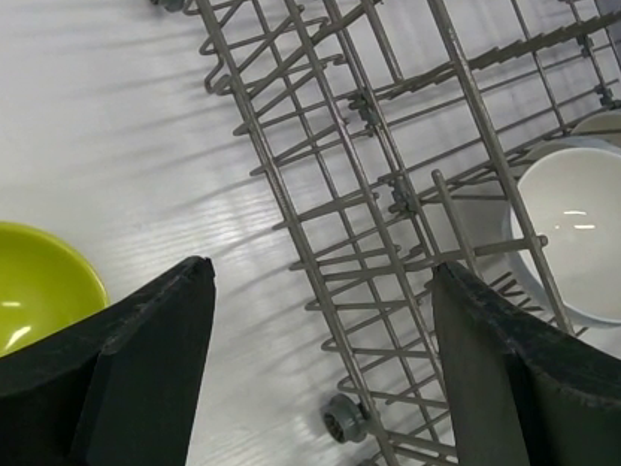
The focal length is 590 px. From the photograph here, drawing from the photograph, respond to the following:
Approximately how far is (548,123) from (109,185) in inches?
16.27

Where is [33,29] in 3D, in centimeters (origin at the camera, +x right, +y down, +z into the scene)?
(-17.6, -13.0, 37.6)

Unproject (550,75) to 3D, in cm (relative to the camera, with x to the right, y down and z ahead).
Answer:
(24.3, -16.0, 57.0)

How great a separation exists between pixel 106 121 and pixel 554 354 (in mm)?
360

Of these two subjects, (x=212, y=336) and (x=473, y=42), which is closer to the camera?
(x=212, y=336)

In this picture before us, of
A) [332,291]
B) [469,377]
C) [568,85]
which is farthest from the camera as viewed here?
[568,85]

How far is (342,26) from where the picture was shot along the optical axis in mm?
280

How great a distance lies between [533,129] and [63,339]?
1.764 feet

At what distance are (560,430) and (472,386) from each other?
0.130 feet

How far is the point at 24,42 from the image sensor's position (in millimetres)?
372

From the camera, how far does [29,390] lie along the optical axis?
0.070 m

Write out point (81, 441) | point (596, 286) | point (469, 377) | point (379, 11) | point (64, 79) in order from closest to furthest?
point (81, 441)
point (469, 377)
point (596, 286)
point (64, 79)
point (379, 11)

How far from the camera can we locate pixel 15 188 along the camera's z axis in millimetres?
359

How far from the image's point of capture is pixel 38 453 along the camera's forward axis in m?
0.068

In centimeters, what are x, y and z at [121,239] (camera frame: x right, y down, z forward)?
(-12.0, 0.4, 38.2)

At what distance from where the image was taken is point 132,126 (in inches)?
15.53

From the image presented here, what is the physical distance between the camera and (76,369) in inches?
3.19

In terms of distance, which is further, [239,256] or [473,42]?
[473,42]

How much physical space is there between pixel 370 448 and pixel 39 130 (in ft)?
1.038

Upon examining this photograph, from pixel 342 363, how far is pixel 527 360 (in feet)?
1.210

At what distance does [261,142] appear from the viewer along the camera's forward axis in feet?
1.301

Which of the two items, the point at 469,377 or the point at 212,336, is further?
the point at 212,336

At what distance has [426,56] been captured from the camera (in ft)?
1.696
